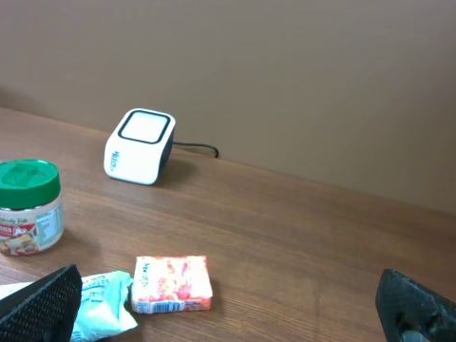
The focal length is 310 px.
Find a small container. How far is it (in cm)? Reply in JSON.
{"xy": [21, 180], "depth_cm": 30.2}
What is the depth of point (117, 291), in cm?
26.8
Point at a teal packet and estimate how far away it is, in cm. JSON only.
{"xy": [104, 319], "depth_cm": 23.6}
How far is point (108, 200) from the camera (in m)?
0.439
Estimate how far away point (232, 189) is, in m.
0.535
